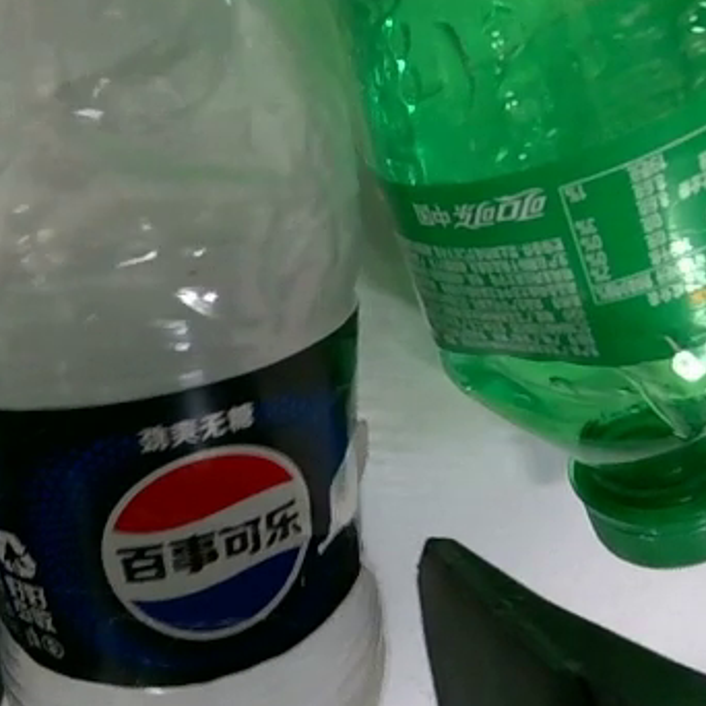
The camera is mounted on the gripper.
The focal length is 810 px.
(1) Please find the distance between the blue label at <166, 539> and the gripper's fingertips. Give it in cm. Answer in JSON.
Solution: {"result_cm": 5.0}
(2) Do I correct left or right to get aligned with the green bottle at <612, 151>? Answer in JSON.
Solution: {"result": "right"}
